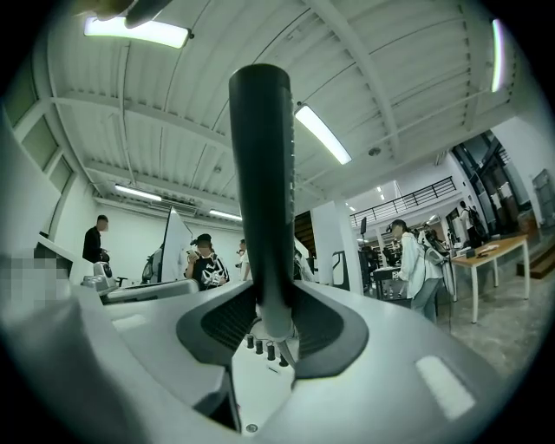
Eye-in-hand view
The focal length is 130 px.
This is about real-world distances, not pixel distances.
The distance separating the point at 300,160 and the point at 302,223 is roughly 2.43 m.
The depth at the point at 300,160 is 2.17 m.
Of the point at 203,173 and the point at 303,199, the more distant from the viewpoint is the point at 303,199.
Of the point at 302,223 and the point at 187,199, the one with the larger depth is the point at 302,223.
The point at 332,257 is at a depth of 3.11 m.
